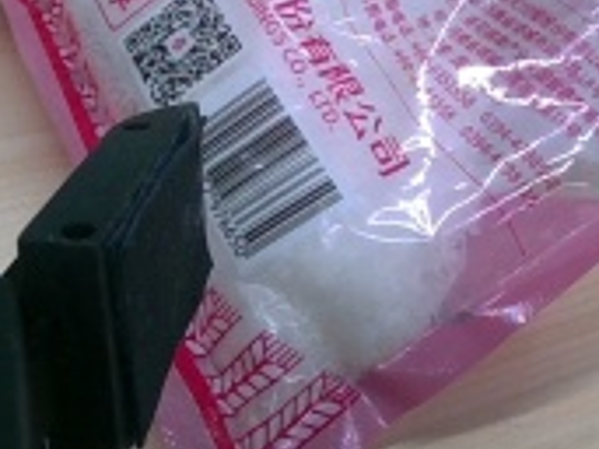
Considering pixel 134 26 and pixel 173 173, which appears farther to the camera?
pixel 134 26

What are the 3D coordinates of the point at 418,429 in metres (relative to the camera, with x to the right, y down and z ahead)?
(0.024, 0.040, 0.152)

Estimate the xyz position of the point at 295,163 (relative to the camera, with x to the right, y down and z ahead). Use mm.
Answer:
(0, -12, 142)

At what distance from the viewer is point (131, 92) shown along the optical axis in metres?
0.16

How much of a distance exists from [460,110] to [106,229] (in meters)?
0.09

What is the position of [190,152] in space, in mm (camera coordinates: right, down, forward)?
(-14, -9, 98)

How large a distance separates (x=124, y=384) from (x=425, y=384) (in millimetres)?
79

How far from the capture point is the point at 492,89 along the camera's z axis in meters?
0.15

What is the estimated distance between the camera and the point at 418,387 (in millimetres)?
145

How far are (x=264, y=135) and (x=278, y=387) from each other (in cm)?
4.6

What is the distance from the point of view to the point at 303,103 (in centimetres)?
14.5

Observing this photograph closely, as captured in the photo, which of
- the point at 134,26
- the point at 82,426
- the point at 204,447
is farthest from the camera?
the point at 134,26

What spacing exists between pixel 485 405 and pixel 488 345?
20 mm

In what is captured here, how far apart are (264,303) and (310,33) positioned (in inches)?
2.13

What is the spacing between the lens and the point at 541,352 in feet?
0.54

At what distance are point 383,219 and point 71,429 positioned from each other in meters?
0.07

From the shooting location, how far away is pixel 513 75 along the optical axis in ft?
0.50

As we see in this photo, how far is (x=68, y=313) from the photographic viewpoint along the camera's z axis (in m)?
0.08

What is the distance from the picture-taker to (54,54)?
0.587 ft

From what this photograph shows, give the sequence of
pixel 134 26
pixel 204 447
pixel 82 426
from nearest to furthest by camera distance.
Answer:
pixel 82 426 < pixel 204 447 < pixel 134 26

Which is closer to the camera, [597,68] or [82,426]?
[82,426]

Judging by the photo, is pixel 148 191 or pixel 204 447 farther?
pixel 204 447

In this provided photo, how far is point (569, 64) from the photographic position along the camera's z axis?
0.15 meters
